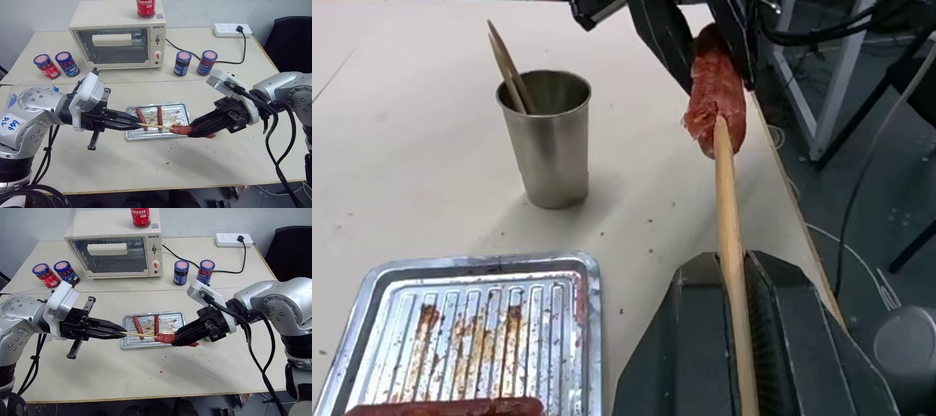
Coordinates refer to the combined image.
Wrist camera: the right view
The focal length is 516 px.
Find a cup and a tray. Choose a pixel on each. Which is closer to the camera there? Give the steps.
Cup: at (547, 138), depth ≈ 32.5 cm
Tray: at (501, 338), depth ≈ 28.6 cm
Depths: 28.6 < 32.5
Closer: tray
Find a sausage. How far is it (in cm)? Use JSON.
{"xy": [714, 90], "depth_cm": 18.1}
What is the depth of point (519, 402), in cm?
24.4
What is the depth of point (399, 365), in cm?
26.9
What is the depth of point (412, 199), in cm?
37.0
